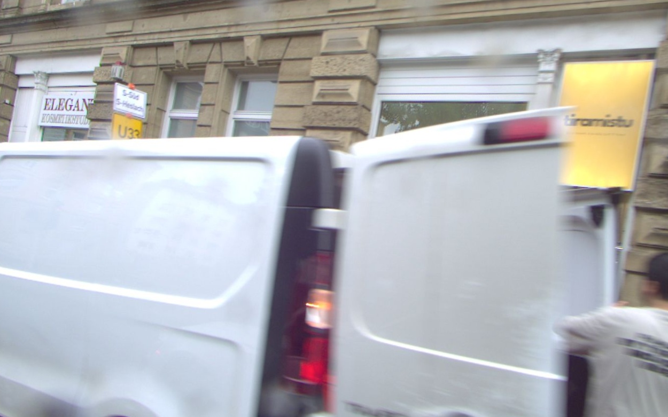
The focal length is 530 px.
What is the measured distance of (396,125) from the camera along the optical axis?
175 centimetres

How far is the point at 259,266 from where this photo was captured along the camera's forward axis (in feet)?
6.25

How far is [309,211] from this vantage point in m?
1.87

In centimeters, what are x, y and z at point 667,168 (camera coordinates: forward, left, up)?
(515, -333, 38)

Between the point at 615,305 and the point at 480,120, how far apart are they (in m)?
1.21

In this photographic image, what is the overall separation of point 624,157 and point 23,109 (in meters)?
12.6

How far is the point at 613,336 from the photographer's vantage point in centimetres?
215

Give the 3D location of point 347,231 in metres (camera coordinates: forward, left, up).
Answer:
(1.74, -0.04, -0.08)

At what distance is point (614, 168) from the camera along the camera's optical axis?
18.5 feet

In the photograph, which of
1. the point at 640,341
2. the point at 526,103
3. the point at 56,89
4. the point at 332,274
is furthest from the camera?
the point at 56,89

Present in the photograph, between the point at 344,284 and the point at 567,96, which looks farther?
the point at 344,284

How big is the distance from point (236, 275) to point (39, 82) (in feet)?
39.9

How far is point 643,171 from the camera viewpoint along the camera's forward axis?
553cm

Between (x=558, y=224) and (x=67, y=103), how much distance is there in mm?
12190

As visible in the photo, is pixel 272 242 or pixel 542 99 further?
pixel 272 242

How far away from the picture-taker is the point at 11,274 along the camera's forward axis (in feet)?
9.20

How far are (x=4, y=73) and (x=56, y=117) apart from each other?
2203 mm

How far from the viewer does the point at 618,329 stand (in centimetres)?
215

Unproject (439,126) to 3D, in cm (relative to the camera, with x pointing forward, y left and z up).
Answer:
(165, -33, 24)

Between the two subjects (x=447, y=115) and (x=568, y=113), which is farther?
(x=447, y=115)

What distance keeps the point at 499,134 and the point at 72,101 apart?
1171cm

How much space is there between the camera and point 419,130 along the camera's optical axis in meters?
1.68

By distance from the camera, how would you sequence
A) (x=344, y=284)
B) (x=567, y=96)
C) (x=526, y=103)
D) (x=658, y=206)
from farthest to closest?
(x=658, y=206) → (x=344, y=284) → (x=526, y=103) → (x=567, y=96)
